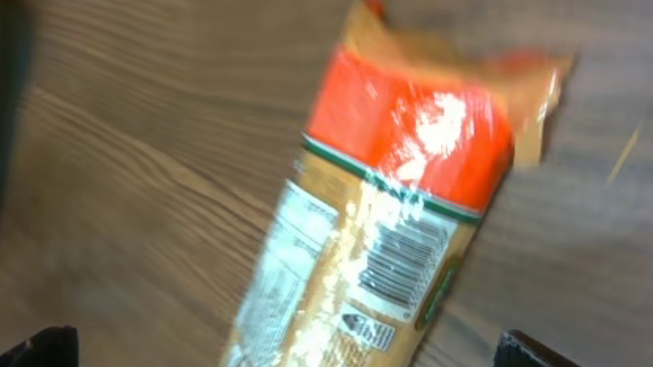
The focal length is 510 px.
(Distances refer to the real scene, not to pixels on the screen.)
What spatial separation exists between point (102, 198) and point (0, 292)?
0.553 feet

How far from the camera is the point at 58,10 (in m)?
0.377

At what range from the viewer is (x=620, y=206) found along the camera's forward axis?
0.189 m

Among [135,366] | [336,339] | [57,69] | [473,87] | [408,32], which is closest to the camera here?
[473,87]

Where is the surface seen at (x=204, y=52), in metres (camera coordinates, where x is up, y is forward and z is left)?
(0.077, 0.294, 0.072)

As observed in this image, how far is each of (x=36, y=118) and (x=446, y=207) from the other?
348mm

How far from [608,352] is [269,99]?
7.28 inches

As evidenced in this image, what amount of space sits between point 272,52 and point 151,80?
0.319 ft

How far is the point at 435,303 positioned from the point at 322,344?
0.048m

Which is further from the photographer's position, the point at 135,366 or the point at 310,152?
the point at 135,366

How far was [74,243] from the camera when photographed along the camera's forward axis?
0.360 metres

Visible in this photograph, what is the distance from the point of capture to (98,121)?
348 mm

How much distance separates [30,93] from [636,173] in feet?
1.362

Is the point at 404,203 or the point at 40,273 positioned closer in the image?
the point at 404,203

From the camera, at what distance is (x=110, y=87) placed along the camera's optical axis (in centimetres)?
34.1

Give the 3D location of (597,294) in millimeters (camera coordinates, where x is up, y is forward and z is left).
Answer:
(-40, 192, -97)

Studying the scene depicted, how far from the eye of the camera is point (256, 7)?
0.275 m

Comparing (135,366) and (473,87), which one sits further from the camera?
(135,366)

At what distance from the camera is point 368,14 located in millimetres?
211

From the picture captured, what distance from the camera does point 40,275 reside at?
15.11 inches

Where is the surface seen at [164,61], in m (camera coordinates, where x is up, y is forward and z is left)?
(0.077, 0.313, 0.103)

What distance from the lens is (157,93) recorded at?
1.033ft

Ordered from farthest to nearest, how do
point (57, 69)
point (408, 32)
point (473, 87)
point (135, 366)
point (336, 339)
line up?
point (57, 69)
point (135, 366)
point (408, 32)
point (336, 339)
point (473, 87)
